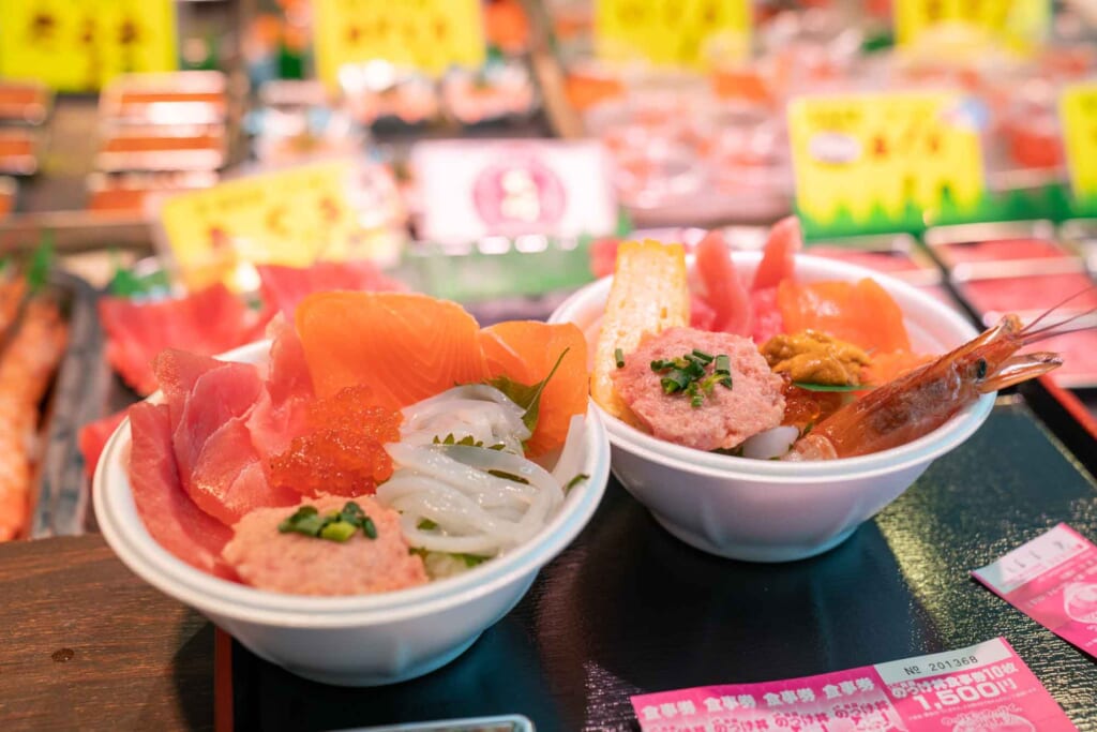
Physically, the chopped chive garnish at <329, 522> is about 2.6 cm in length.
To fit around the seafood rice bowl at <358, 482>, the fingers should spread 15.0 cm.
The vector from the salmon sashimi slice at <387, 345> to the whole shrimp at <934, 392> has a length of 17.4 cm.
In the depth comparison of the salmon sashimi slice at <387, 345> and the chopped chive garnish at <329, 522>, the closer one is the chopped chive garnish.
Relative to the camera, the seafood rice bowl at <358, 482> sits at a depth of 41.5 cm.
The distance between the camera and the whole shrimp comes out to 43.9 cm.
